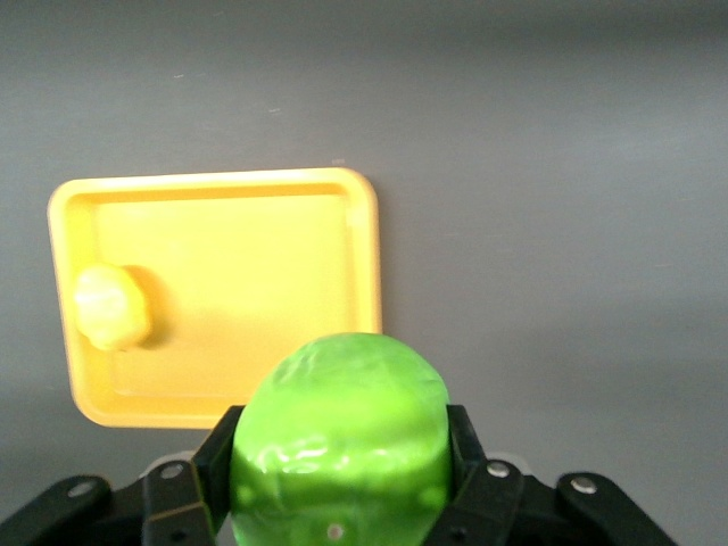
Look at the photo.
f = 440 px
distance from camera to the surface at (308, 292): 459 mm
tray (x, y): (217, 228)
